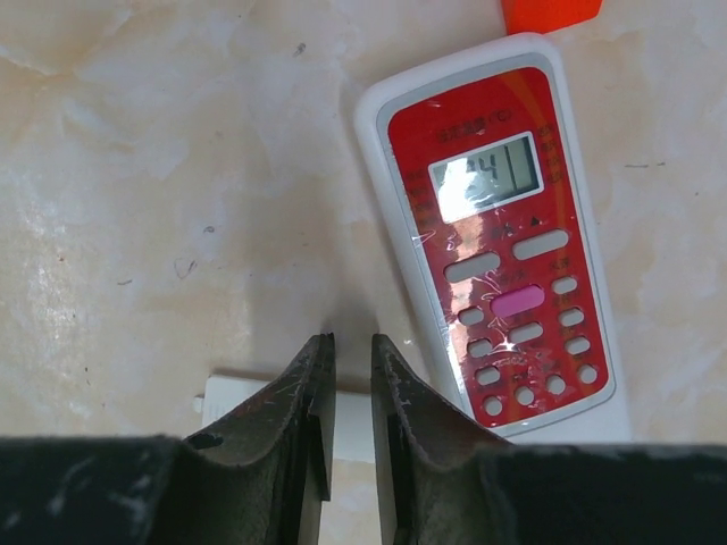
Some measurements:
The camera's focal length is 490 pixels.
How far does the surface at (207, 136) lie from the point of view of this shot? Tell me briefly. Maybe 13.3 cm.
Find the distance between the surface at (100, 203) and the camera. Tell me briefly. 13.5 cm from the camera.
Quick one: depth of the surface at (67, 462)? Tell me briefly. The camera is 3.2 cm from the surface at (67, 462).
